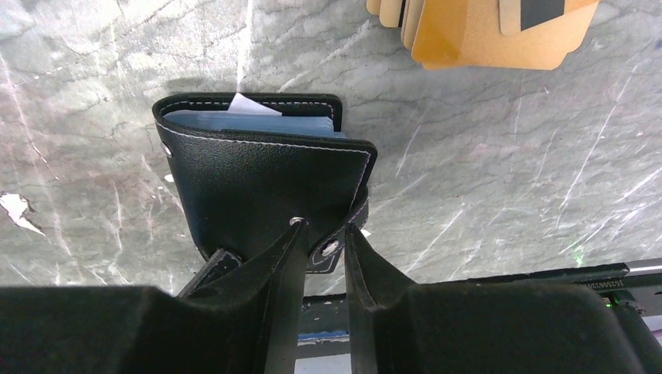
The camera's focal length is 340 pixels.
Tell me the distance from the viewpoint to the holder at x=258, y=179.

The depth is 0.138 m.

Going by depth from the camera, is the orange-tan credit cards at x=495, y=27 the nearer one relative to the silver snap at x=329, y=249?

Yes.

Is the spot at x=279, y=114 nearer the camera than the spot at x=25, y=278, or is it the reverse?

The spot at x=279, y=114 is nearer the lens.

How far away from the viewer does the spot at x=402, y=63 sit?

0.125 m or so.

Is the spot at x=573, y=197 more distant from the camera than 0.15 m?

Yes.

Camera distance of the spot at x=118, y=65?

Close to 0.117 m.

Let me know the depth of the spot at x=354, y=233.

0.125 m or so.

